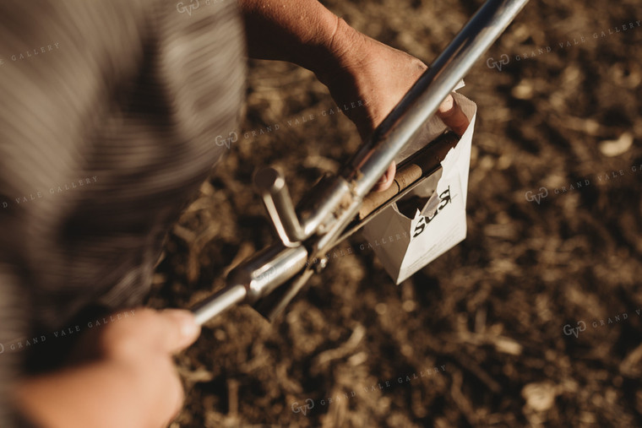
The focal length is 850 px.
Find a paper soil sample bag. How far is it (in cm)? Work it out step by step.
Position in the image: (429, 214)
Edge pixels: (394, 279), (475, 105)
Size in the image = √((475 − 394)² + (279 − 105)²) = 192 px
Real size ≈ 15.5 cm
Depth = focal length × real size / size in the image = 850 × 15.5 / 192 = 68.6 cm
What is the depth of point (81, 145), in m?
0.47
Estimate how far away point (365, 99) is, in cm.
73.1
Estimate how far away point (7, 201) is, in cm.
45.3
